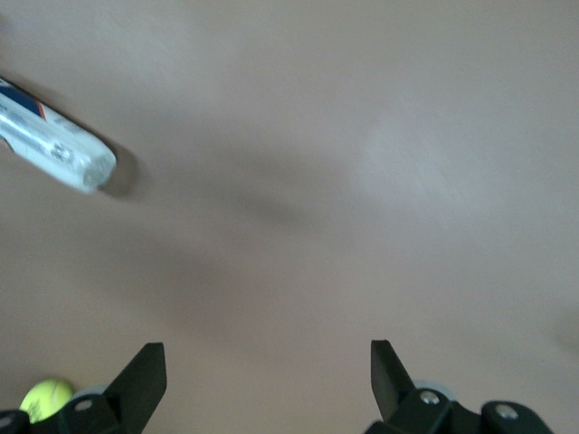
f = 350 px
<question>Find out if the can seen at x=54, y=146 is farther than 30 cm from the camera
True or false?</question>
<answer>True.</answer>
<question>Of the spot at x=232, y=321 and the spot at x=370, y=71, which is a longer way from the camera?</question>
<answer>The spot at x=232, y=321.</answer>
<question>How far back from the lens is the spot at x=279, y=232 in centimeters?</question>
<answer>48.6 cm.</answer>
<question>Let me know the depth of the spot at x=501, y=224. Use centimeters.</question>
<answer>44.2 cm.</answer>
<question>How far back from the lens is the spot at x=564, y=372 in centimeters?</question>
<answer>46.1 cm.</answer>
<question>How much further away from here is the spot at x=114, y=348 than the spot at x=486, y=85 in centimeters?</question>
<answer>14.0 cm.</answer>
